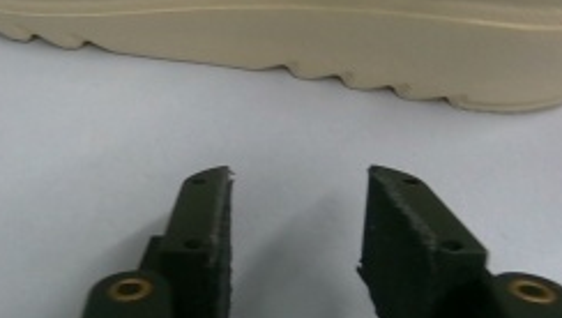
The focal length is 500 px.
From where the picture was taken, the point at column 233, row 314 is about 12cm away.
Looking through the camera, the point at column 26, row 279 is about 12cm away.
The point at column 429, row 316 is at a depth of 7cm.
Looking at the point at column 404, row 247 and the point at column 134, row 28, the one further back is the point at column 134, row 28.
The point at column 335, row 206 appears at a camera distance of 13cm.
